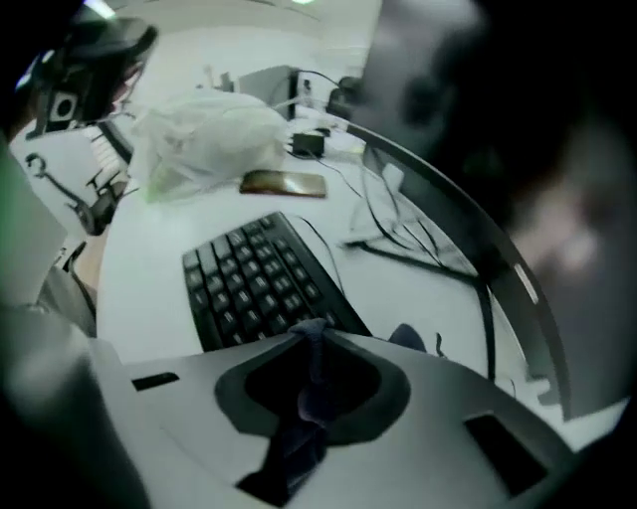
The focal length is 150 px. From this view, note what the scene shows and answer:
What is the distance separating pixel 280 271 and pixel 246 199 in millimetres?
160

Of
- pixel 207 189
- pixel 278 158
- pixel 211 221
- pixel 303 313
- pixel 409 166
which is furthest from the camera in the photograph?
pixel 278 158

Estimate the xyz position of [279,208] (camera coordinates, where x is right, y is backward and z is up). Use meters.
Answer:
(-0.060, -0.222, 0.075)

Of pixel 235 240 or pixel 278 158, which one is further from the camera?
pixel 278 158

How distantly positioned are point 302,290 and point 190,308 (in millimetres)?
119

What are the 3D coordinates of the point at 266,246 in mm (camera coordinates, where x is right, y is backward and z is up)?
(-55, -154, 11)

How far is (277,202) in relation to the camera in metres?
0.230

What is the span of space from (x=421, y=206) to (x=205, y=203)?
1.331 ft

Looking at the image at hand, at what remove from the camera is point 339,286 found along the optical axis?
0.166 m

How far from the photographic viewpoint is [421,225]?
10.09 inches

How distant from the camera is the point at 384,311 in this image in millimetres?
155

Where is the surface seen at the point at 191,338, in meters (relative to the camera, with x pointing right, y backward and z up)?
(-0.121, -0.108, -0.079)

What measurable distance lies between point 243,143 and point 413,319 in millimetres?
362

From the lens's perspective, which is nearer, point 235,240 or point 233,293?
point 233,293

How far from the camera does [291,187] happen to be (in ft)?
0.813

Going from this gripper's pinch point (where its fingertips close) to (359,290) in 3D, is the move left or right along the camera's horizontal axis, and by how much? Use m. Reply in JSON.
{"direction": "right", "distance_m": 0.054}

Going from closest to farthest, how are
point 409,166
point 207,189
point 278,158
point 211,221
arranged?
point 409,166
point 211,221
point 207,189
point 278,158

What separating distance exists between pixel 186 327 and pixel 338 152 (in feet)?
1.500

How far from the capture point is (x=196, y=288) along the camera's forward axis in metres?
0.122

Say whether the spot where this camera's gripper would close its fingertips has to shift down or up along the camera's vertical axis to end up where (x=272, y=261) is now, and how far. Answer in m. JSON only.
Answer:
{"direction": "up", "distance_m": 0.048}

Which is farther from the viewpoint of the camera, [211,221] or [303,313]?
[211,221]

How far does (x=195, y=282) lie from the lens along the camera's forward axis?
0.409 ft

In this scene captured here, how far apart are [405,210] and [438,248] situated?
100 mm

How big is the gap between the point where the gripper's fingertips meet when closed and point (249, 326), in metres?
0.050

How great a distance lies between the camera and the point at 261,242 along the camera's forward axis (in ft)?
0.511

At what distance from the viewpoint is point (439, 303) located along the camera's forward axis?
16.6cm

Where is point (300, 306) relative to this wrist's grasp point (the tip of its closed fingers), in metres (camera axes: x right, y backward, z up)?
(-0.009, -0.019, 0.010)
